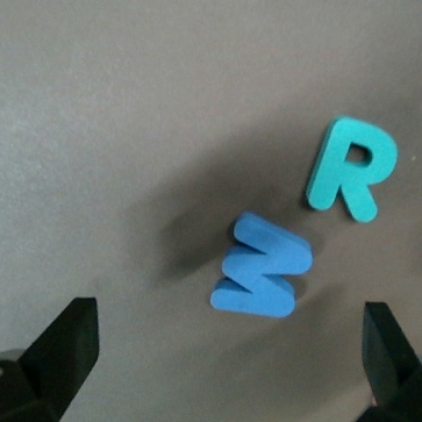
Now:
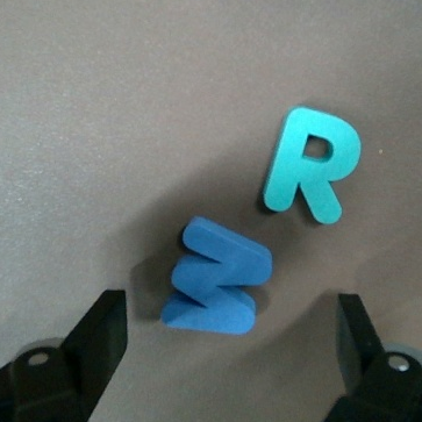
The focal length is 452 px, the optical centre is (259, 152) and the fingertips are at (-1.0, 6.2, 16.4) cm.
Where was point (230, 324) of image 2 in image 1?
[272, 308]
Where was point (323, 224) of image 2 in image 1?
[360, 222]
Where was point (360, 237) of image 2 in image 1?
[392, 234]
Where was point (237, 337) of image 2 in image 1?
[278, 320]
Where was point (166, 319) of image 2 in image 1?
[215, 302]
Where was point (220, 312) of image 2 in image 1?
[263, 297]
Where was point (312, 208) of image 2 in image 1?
[351, 208]
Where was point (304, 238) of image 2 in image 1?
[341, 233]
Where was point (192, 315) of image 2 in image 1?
[238, 299]
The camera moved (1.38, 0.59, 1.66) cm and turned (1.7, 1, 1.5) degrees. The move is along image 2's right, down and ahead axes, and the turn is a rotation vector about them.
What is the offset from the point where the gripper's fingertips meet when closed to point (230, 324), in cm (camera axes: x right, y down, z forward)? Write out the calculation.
Same point in image 1: (272, 308)
Lens distortion: small
With the camera's turn undone = (272, 308) rotated by (-1.7, -1, -1.5) degrees = (269, 323)
Parallax in x = 269 - 230 = 39 px
Pixels from centre = 269 - 259 = 10 px
Depth = (focal length × move right - pixels from centre × move ahead) / parallax = (452 × 1.38 - 10 × 1.66) / 39 = (623.76 - 16.6) / 39 = 607.16 / 39 = 15.6 cm
Right of the camera = (x - centre x) × depth / focal length = (230 - 259) × 15.6 / 452 = -1.0 cm
Down from the camera = (y - centre y) × depth / focal length = (324 - 152) × 15.6 / 452 = 5.9 cm
Offset = (right, down, depth) - fingertips = (-1.0, 5.9, 15.6) - (-1.0, 6.2, 16.4) = (0.0, -0.3, -0.8) cm
Would the fingertips close on that exact spot? yes
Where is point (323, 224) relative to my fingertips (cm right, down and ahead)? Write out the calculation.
Same point in image 1: (360, 222)
Lens distortion: small
With the camera's turn undone = (360, 222) rotated by (-1.7, -1, -1.5) degrees = (354, 233)
Parallax in x = 354 - 323 = 31 px
Pixels from centre = 354 - 259 = 95 px
Depth = (focal length × move right - pixels from centre × move ahead) / parallax = (452 × 1.38 - 95 × 1.66) / 31 = (623.76 - 157.7) / 31 = 466.06 / 31 = 15.0 cm
Right of the camera = (x - centre x) × depth / focal length = (323 - 259) × 15.0 / 452 = 2.1 cm
Down from the camera = (y - centre y) × depth / focal length = (224 - 152) × 15.0 / 452 = 2.4 cm
Offset = (right, down, depth) - fingertips = (2.1, 2.4, 15.0) - (-1.0, 6.2, 16.4) = (3.1, -3.8, -1.4) cm
Would the fingertips close on that exact spot? no
